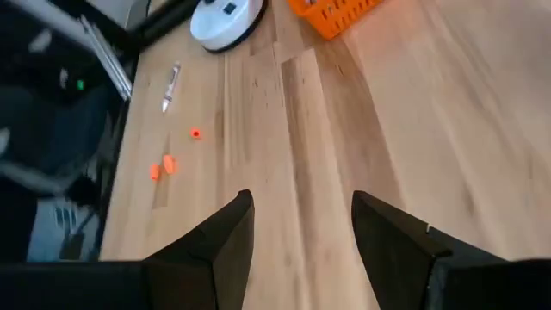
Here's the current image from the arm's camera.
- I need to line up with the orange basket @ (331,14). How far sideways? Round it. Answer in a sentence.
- The lateral offset of the orange basket from the gripper fingertips is 4 centimeters right.
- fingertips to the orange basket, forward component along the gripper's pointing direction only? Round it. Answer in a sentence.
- In the gripper's forward direction, the gap from the tips to the orange basket measures 21 centimeters.
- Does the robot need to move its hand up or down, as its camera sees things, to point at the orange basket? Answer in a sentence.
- Pointing the TCP at the orange basket means moving it in the image up.
